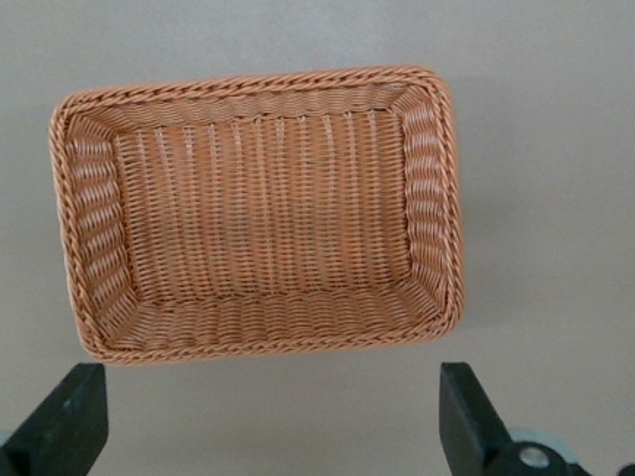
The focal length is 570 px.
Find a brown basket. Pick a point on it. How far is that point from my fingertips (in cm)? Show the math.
Where the fingertips would meet: pixel (274, 376), depth ≈ 16.4 cm
Brown basket: pixel (245, 214), depth ≈ 54.2 cm
Ahead = object depth - fingertip depth = 54.2 - 16.4 = 37.8 cm
Right of the fingertips ≈ -5.2 cm
Down from the fingertips ≈ -1.2 cm
Distance = √(ahead² + right² + down²) = √(37.8² + (-5.2)² + (-1.2)²) = 38.2 cm
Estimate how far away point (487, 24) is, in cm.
53.1
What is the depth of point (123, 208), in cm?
53.7
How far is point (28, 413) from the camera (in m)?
0.563
